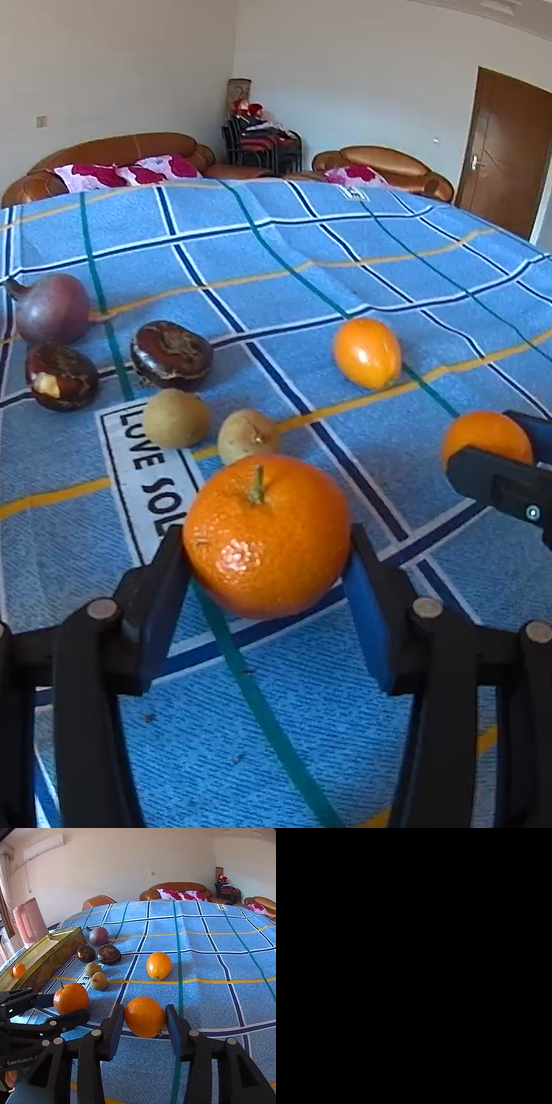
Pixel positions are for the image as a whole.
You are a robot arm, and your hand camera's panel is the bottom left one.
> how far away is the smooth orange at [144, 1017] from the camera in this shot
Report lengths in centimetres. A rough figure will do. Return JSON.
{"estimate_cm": 10}
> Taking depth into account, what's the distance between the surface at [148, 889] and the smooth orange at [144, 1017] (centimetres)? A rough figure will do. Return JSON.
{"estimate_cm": 295}
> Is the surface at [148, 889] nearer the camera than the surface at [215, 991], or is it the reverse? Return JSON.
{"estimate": "surface at [215, 991]"}
